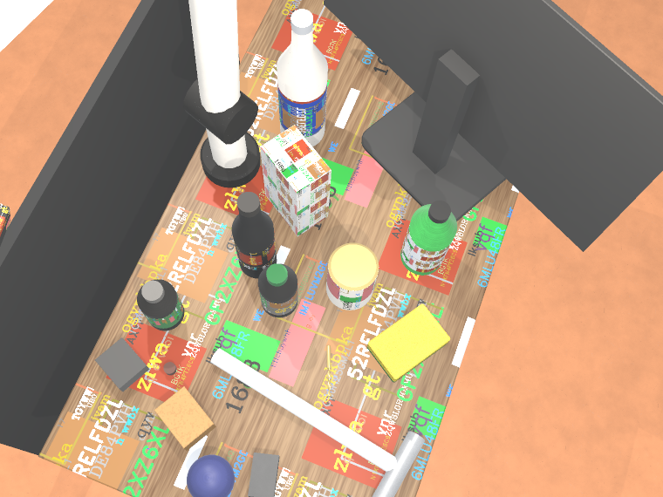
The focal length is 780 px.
- Tell me the distance from the viewpoint to the bottle at 278,289. (Unit: centimeters)
- 111.2 centimeters
- How much distance separates the camera from the monitor at 509,105? (Unit: centimeters)
- 104.1 centimeters
- How far are the monitor at 509,105 and the spot at pixel 465,113 from each other? (Unit: centimeters)
- 11.0 centimeters
- Checking: how far is the box at 185,418 from my camera right now? (Unit: centimeters)
- 111.7 centimeters
